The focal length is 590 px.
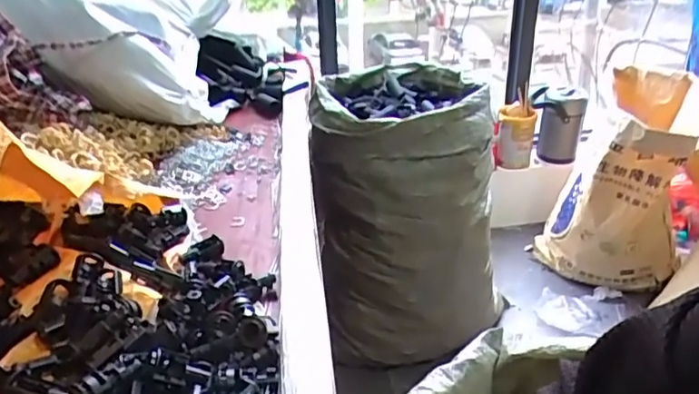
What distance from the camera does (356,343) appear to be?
1.409m

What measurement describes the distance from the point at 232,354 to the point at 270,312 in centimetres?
9.5

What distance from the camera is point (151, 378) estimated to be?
47.0 centimetres

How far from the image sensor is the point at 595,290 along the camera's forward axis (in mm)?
1581

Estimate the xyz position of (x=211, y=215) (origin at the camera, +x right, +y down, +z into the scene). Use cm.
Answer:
(-18.9, 2.5, 80.2)

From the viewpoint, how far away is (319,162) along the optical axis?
1.195 metres

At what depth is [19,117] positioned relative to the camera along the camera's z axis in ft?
2.934

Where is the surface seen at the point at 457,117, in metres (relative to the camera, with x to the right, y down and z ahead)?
(0.199, -0.147, 1.087)

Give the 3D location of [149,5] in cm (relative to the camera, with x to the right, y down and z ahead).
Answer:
(-40.7, -38.9, 119.4)

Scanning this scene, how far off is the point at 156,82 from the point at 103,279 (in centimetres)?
52.3

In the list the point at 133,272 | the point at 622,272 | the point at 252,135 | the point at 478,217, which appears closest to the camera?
the point at 133,272

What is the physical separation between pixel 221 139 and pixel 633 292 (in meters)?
1.191

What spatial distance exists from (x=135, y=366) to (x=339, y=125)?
0.767 meters

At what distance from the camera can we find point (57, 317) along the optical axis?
1.753 feet

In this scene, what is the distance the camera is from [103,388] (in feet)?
1.423

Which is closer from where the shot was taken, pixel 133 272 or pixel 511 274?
pixel 133 272

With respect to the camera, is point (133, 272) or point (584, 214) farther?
point (584, 214)

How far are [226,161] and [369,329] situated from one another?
60.3 cm

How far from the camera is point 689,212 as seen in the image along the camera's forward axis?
1750 mm

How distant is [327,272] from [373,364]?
307 mm

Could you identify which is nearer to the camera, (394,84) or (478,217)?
(478,217)

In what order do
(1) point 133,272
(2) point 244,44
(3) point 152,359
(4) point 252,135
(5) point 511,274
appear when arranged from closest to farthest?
(3) point 152,359
(1) point 133,272
(4) point 252,135
(2) point 244,44
(5) point 511,274

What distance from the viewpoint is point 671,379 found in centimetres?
26.4
